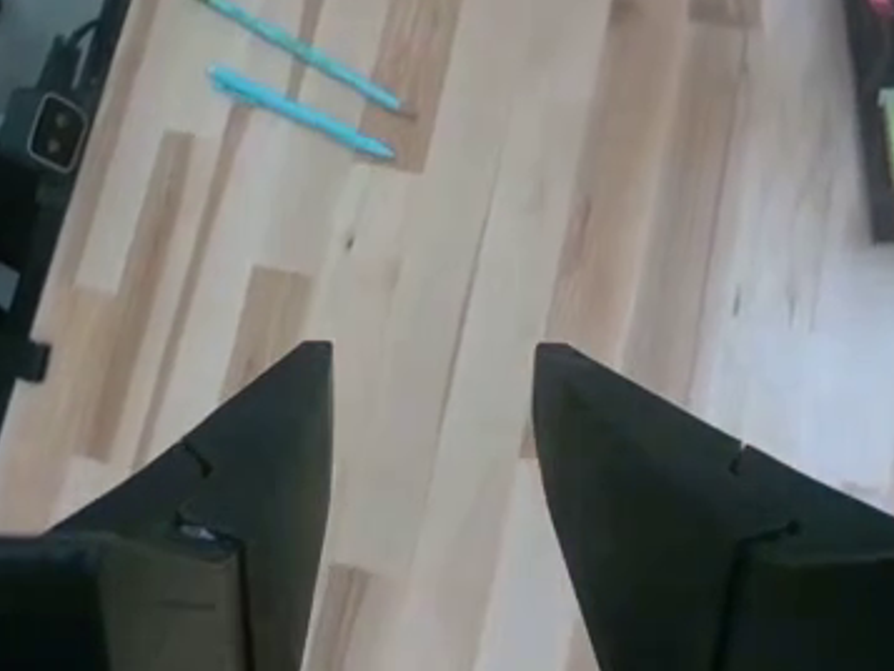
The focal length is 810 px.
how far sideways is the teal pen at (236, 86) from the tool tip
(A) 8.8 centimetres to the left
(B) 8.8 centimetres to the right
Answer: (A)
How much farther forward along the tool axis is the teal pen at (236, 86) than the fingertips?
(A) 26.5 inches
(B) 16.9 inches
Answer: (B)
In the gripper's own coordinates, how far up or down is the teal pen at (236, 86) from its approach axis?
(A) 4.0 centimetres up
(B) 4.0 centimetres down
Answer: (B)
